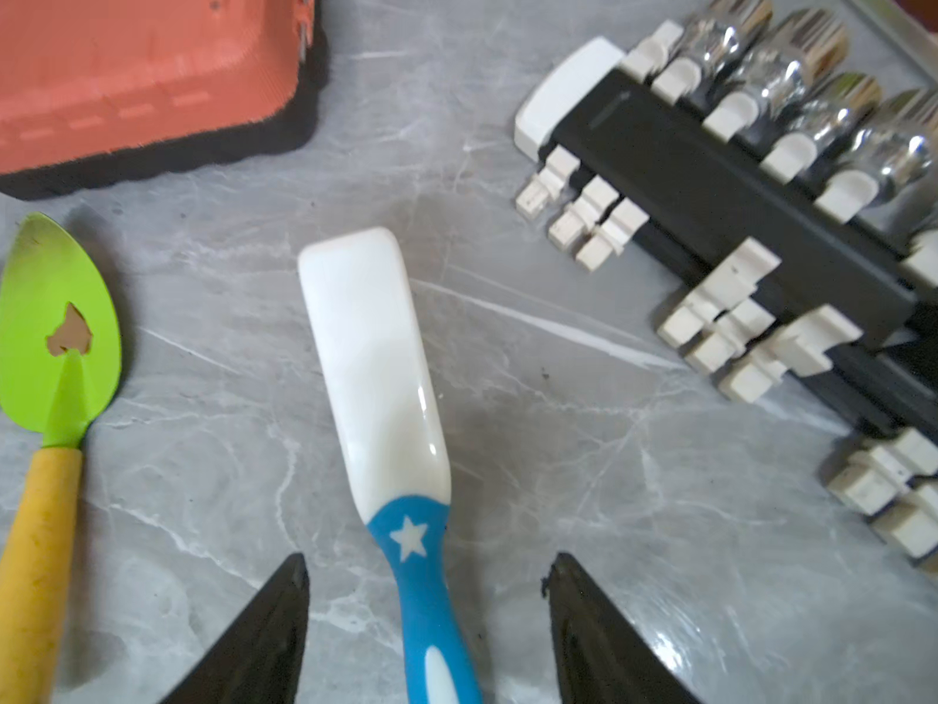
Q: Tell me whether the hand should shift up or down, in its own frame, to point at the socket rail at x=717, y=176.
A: up
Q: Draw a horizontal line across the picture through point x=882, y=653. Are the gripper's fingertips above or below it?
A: above
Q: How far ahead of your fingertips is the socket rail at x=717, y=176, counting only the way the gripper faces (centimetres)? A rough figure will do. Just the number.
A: 9
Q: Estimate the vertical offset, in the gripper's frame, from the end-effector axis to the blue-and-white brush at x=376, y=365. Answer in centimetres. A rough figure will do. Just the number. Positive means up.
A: 3
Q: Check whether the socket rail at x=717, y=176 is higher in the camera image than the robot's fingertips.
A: yes
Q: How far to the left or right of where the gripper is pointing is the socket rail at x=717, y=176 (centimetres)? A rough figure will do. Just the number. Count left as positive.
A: -11
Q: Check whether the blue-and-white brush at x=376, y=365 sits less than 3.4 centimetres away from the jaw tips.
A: no
